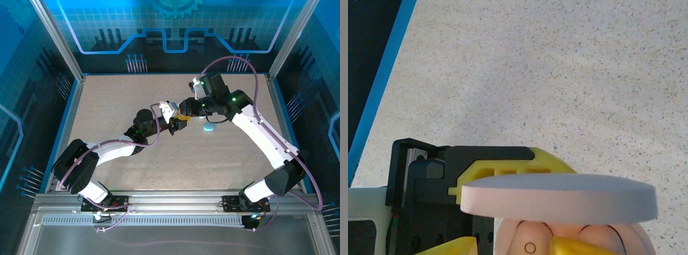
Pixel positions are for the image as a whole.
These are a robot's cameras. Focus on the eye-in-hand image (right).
distance from fingertips to the pink earbud at (529, 247)?
0.6 cm
